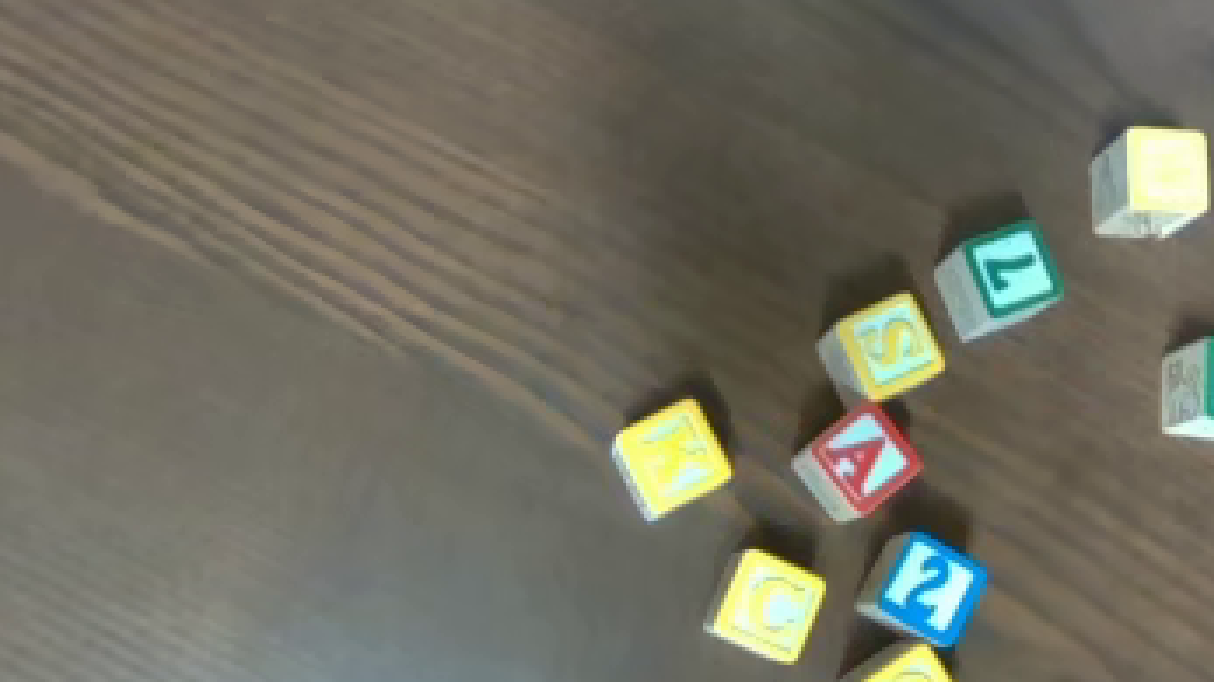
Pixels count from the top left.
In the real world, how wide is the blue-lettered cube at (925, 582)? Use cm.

3.6

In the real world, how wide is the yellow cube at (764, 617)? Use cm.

3.2

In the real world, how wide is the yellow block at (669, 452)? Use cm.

3.4

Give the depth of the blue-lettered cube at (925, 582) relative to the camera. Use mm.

379

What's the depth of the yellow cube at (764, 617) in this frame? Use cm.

37.5

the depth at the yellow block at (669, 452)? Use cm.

37.7

